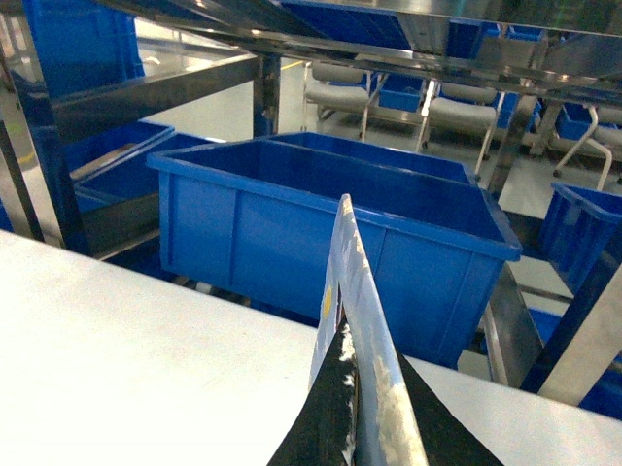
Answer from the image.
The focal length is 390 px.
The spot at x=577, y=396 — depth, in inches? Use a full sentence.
Relative to the camera, the spot at x=577, y=396 sits at a depth of 15.0 in.
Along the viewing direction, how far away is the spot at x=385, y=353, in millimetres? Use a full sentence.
In this image, the depth of the spot at x=385, y=353 is roughly 77 mm.
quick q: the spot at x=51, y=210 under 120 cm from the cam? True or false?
True
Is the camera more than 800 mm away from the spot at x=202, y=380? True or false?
False
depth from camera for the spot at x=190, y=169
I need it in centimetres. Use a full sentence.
The spot at x=190, y=169 lies at roughly 49.8 cm from the camera.
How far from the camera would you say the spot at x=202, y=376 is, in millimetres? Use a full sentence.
The distance between the lens and the spot at x=202, y=376 is 376 mm.
